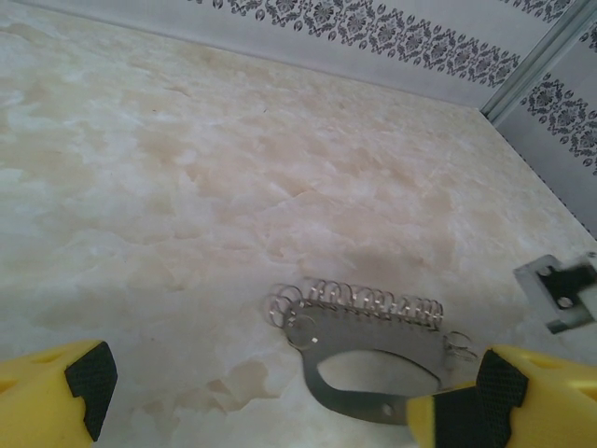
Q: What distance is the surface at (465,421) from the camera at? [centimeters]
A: approximately 18.0cm
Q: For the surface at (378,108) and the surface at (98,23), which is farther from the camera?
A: the surface at (378,108)
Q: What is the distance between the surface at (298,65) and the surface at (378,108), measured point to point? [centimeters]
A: approximately 14.5cm
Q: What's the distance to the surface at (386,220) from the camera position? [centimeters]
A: approximately 38.6cm
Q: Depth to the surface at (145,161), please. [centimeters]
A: approximately 31.2cm
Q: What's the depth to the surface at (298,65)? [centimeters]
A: approximately 57.8cm
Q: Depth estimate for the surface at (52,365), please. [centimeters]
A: approximately 7.6cm
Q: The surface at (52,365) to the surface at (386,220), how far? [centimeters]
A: approximately 34.6cm
